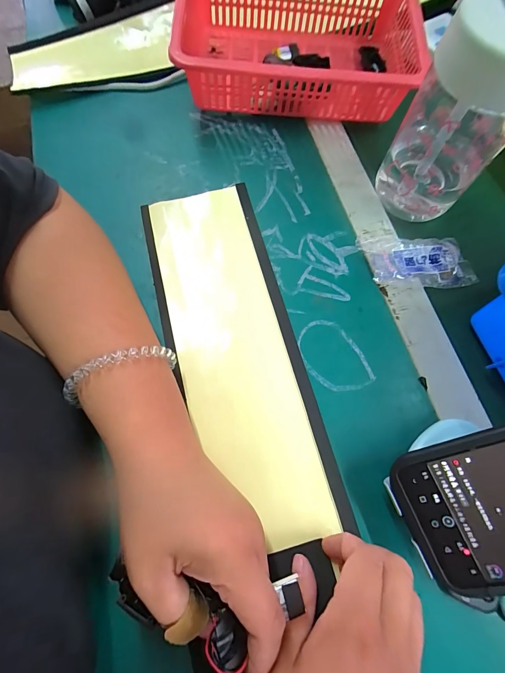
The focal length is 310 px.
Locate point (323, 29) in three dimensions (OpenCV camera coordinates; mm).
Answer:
(91, -392, 399)

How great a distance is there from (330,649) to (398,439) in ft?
0.460

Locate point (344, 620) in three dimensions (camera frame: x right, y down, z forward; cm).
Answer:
(4.7, 14.3, 15.7)

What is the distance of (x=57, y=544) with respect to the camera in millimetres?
174

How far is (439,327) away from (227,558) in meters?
0.248

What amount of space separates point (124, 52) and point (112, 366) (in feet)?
1.407

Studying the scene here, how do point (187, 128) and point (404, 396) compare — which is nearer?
point (404, 396)

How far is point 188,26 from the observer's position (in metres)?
0.396

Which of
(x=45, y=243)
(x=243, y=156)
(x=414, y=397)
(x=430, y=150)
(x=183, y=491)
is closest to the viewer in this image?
(x=183, y=491)

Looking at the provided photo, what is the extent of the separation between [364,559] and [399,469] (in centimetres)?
5.8

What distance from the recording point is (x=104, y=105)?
1.177 ft

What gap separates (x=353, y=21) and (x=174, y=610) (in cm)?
61.1

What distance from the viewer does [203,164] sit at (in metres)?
0.331

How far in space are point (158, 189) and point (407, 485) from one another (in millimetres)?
341

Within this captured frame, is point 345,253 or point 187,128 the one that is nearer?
point 345,253

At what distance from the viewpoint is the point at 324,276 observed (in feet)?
0.957

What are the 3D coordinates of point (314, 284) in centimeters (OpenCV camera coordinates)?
(5.8, -4.8, 28.9)

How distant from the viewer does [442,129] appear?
27.6cm

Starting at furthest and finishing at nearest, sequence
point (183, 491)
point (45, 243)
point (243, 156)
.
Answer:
1. point (243, 156)
2. point (45, 243)
3. point (183, 491)

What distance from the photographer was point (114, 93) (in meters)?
0.366

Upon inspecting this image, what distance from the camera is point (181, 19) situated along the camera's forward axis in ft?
1.301

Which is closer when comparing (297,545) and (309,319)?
(297,545)

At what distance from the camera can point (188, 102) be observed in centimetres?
36.0
